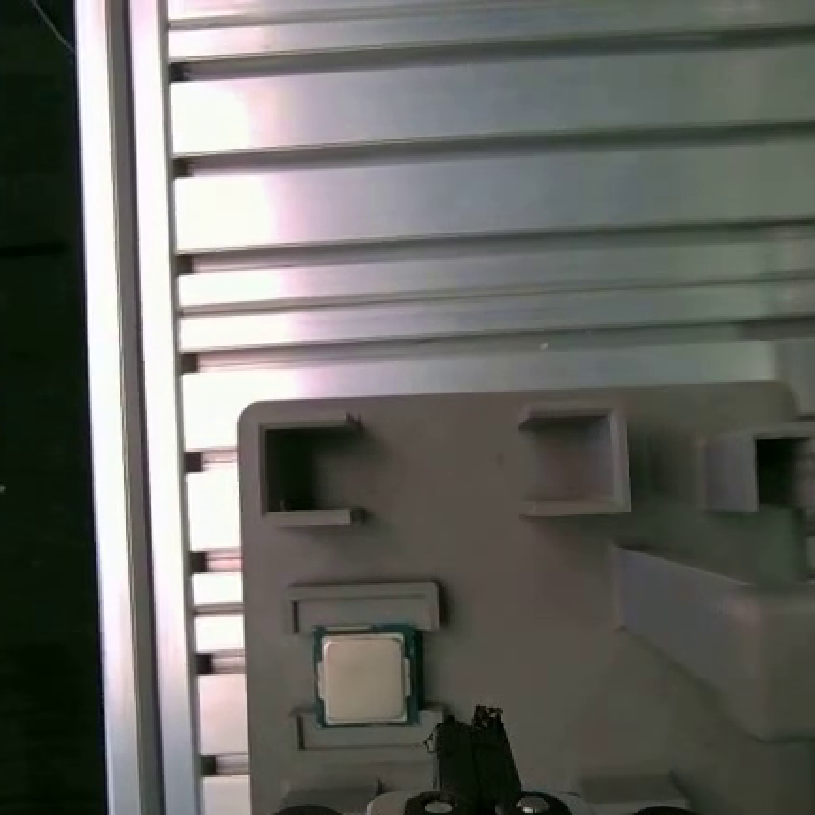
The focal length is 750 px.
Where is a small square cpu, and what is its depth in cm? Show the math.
Position in the image: (366, 667)
Opposite edges: (317, 678), (419, 673)
Apparent size = sqrt((419 - 317)**2 + (678 - 673)**2) = 102 px
True size ~ 3.7 cm
Depth = focal length * true size / apparent size = 750 * 3.7 / 102 = 27.2 cm
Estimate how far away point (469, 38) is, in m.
0.30
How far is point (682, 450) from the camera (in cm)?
28.8
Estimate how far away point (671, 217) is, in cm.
29.7
